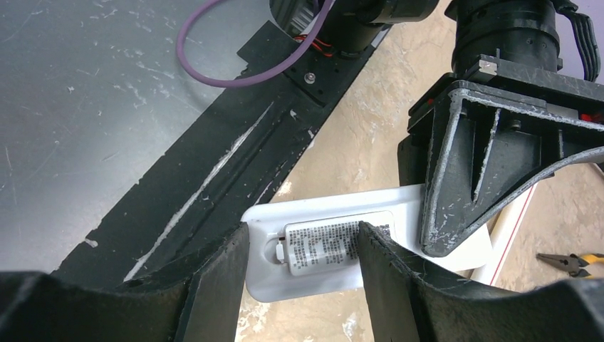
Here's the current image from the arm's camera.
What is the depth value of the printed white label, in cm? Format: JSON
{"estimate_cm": 15.0}

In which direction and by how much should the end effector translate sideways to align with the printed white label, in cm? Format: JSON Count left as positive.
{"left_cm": -0.9}

